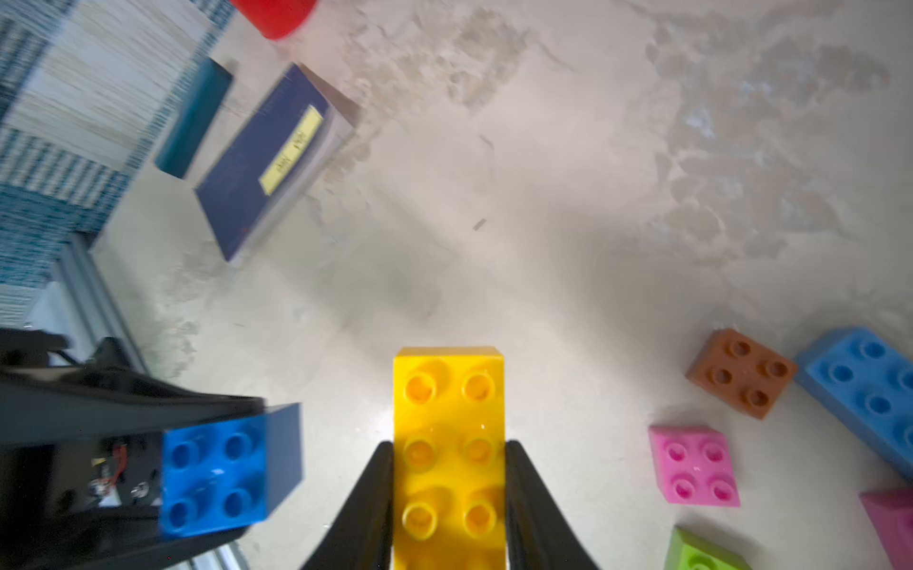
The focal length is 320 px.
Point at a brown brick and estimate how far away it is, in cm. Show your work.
Location: (741, 372)
Edges: (723, 401), (760, 343)
Span in the image = sqrt((760 - 723)**2 + (401 - 343)**2) = 69 px
Real span ~ 3.4 cm
Distance from the camera = focal length * real span / span in the image = 320 * 3.4 / 69 = 15.8 cm
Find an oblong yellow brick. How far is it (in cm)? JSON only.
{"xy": [448, 394], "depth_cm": 8.7}
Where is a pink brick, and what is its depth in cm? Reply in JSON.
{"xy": [694, 466], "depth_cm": 16.5}
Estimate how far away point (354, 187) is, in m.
0.309
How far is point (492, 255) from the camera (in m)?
0.248
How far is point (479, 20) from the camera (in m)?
0.295
